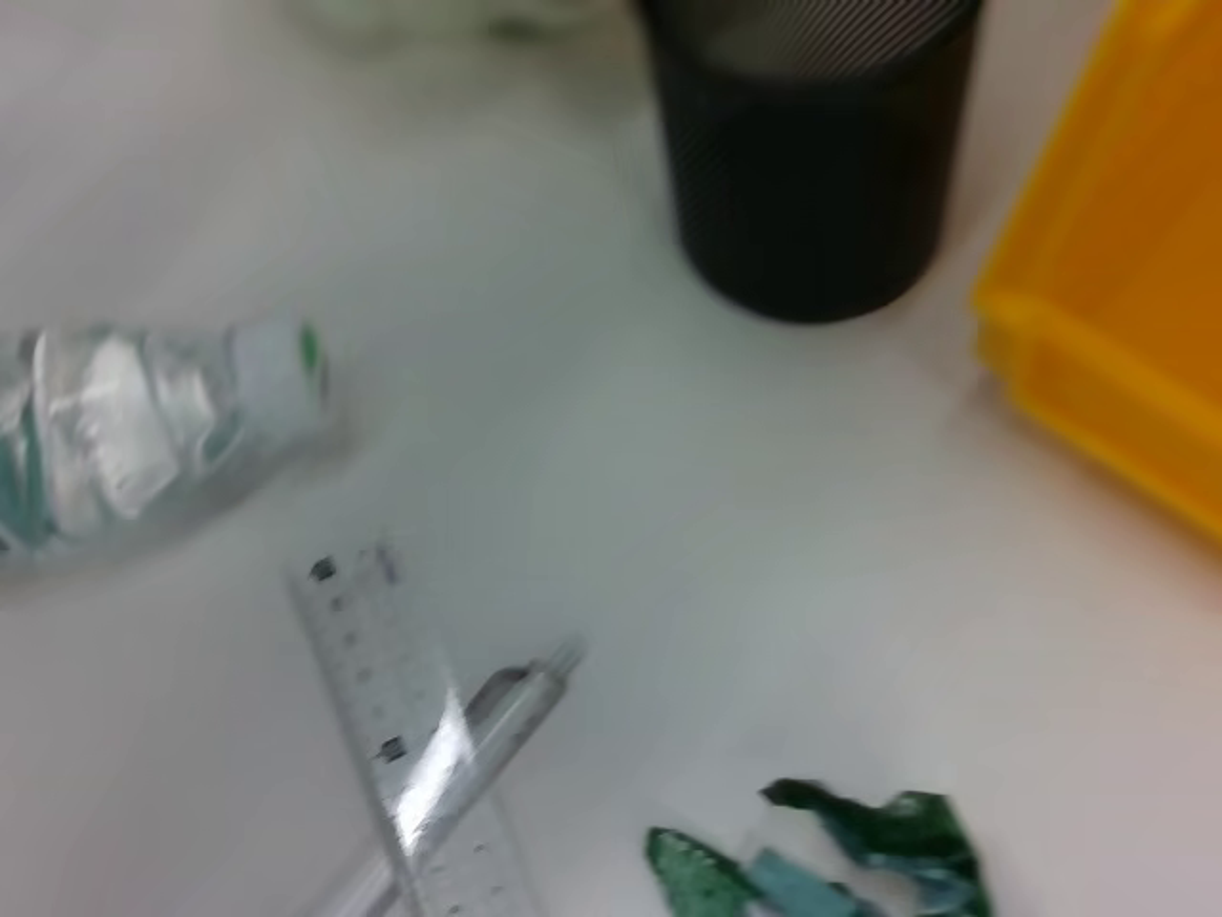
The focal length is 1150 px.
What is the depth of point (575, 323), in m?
0.339
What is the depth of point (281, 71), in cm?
39.5
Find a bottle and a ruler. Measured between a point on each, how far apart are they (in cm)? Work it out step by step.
Bottle: at (121, 419), depth ≈ 30.7 cm
Ruler: at (379, 654), depth ≈ 30.4 cm
Difference across the image ≈ 9.2 cm
Depth difference = 30.7 - 30.4 = 0.3 cm
Straight-line distance = √(difference across the image² + depth difference²) = √(9.2² + 0.3²) = 9.2 cm
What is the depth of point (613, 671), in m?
0.294
